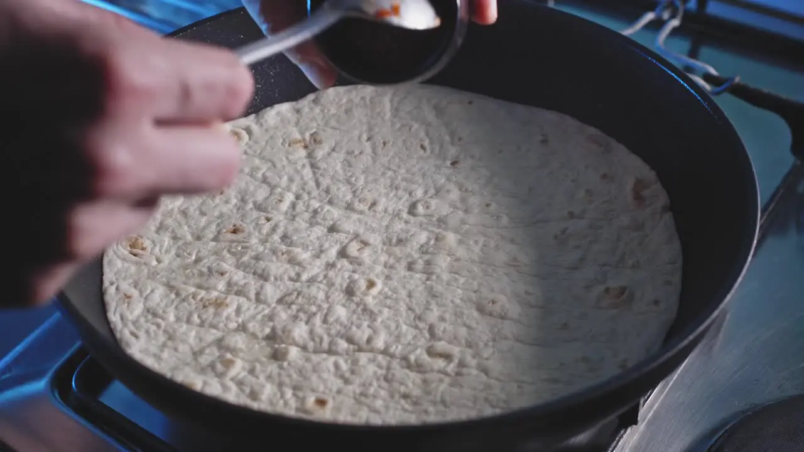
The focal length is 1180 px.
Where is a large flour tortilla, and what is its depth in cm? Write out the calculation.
Position in the image: (405, 263)
Edges: (103, 287), (674, 239)
Size in pixels = √((674 − 103)² + (287 − 239)²) = 573 px
Actual size ≈ 24.5 cm
Depth = focal length × actual size / size in pixels = 1180 × 24.5 / 573 = 50.5 cm
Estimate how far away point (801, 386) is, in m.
0.46
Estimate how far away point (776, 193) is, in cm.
54.1
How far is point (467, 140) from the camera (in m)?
0.58
